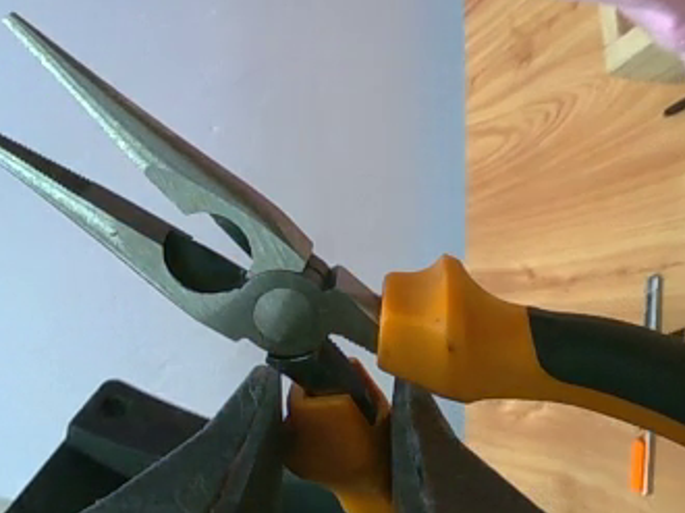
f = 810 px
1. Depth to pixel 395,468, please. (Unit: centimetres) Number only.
12.1
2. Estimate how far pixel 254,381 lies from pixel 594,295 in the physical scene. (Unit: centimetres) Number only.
41.4
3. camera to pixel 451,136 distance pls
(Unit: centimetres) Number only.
76.4
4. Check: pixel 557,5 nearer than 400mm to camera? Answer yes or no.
no
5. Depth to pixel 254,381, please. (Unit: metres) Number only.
0.138
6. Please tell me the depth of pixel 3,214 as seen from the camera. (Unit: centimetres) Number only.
65.7
